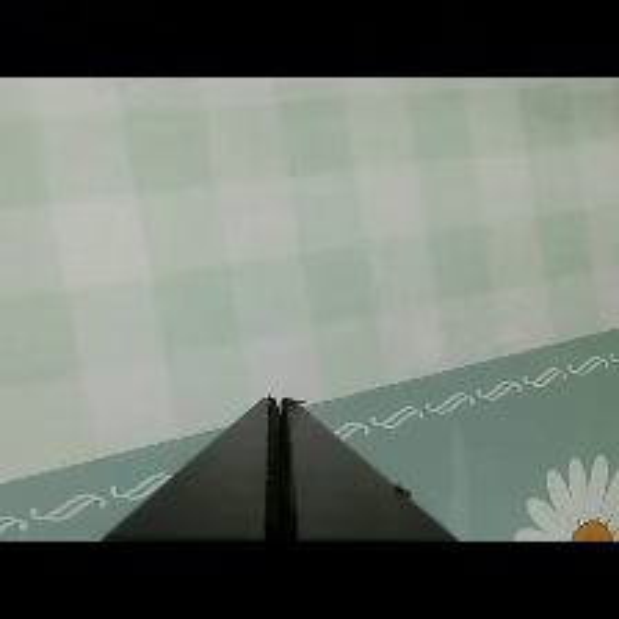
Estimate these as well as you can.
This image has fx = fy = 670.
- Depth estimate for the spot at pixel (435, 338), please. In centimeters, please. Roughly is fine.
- 38 centimeters.
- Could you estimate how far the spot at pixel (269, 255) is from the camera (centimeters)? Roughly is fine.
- 34 centimeters.
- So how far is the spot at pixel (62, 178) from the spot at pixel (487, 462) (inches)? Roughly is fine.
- 11 inches.
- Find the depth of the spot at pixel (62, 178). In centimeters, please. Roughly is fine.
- 30 centimeters.
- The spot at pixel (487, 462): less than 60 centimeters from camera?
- Yes.
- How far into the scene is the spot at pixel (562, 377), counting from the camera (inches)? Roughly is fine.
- 16 inches.
